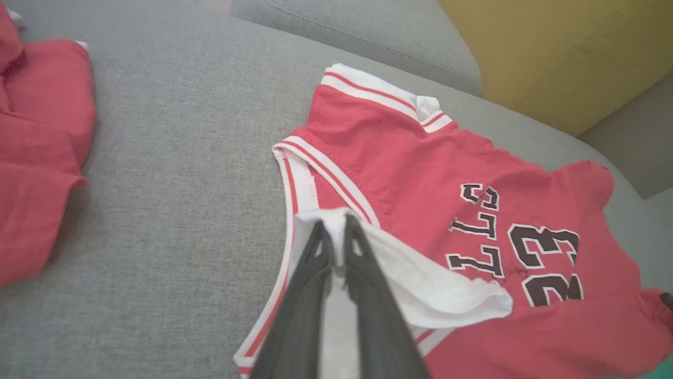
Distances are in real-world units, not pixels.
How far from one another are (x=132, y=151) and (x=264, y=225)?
95 millimetres

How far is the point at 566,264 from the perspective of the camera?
21.6 cm

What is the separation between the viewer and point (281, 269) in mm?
151

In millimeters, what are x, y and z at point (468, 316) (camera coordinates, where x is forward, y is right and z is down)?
(134, 70, 61)

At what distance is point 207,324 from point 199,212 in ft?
0.207

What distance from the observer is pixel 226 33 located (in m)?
0.261

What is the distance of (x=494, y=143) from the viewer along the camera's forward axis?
31.9 cm

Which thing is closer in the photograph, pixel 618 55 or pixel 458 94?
pixel 458 94

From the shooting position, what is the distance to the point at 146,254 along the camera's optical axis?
13.2 centimetres

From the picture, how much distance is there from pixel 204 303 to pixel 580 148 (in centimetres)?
67.2

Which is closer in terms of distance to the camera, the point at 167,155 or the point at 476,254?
the point at 167,155

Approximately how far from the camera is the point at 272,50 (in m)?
0.271

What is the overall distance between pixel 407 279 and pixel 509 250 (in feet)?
0.487

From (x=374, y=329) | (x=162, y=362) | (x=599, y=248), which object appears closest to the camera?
(x=374, y=329)

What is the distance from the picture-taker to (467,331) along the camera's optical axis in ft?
0.526

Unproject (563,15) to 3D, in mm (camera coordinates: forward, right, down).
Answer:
(487, 459, -376)

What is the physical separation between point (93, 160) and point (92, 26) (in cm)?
15.1

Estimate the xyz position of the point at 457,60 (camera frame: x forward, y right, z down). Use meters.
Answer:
(0.555, 0.266, -0.308)

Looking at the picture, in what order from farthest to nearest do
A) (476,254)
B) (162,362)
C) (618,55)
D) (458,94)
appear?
(618,55)
(458,94)
(476,254)
(162,362)

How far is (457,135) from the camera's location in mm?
260

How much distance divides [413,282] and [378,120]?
0.441 feet

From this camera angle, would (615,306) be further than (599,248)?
No

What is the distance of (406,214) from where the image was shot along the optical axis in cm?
19.8
